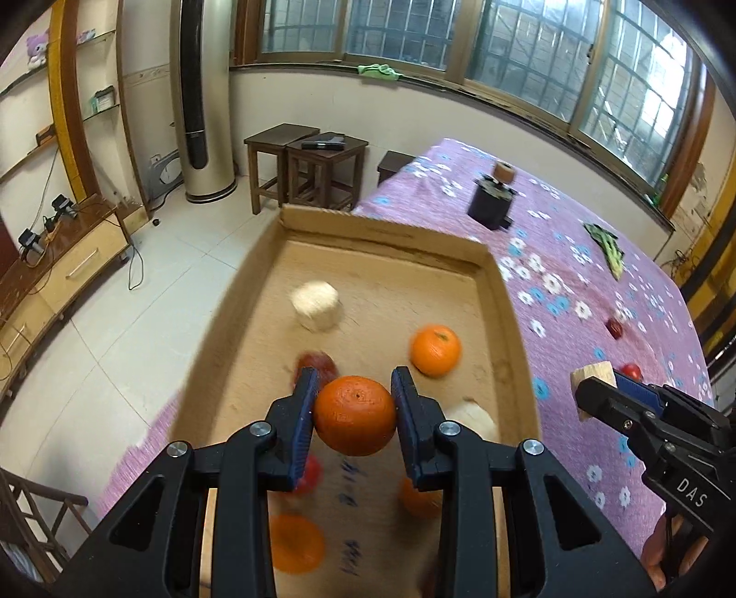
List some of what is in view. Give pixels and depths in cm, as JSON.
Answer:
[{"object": "box", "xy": [387, 232], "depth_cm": 24.8}, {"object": "orange", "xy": [355, 415], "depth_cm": 9.5}]

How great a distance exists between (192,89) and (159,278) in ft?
3.426

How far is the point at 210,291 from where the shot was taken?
1.164 metres

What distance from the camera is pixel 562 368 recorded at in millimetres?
221

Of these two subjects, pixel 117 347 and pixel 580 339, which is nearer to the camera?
pixel 580 339

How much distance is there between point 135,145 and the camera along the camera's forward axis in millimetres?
1138

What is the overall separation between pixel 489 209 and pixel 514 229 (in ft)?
0.235

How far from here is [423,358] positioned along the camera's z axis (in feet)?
0.583

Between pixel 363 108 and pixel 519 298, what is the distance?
1.349 meters

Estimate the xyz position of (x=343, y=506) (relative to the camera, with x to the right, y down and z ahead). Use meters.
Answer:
(-0.006, 0.114, 0.128)

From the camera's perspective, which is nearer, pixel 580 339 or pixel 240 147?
pixel 580 339

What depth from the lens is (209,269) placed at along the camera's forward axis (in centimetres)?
124.3

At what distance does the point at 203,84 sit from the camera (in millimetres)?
1031

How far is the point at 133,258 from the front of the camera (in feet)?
4.005

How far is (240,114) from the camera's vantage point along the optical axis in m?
1.462

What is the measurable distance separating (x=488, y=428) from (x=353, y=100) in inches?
59.86

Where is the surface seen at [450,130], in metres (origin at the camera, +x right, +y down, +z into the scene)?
(0.452, -0.804, 1.102)

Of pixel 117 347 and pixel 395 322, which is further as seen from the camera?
pixel 117 347
